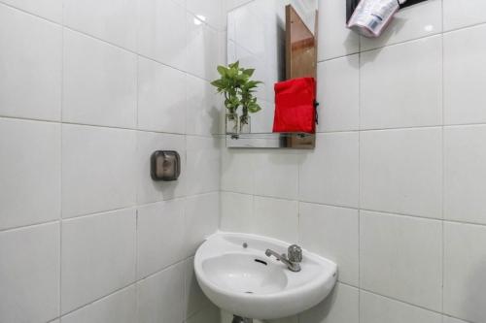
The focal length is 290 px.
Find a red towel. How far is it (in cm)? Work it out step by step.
Location: (295, 106)
Endpoints: (292, 131), (300, 78)
Size in the image = √((300 - 292)² + (131 - 78)²) = 54 px
True size ≈ 18.5 cm
Depth = focal length × true size / size in the image = 290 × 18.5 / 54 = 99.4 cm
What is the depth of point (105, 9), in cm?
83.8
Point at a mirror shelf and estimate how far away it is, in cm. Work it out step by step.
Location: (272, 141)
Endpoints: (226, 141), (315, 141)
Size in the image = 315 - 226 = 89 px
True size ≈ 34.1 cm
Depth = focal length × true size / size in the image = 290 × 34.1 / 89 = 111.1 cm
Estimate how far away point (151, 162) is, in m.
0.969
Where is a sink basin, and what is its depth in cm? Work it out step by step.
Location: (260, 276)
Endpoints: (194, 264), (329, 290)
Size in the image = √((329 - 194)² + (290 - 264)²) = 137 px
True size ≈ 48.1 cm
Depth = focal length × true size / size in the image = 290 × 48.1 / 137 = 101.8 cm
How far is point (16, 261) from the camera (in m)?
0.688
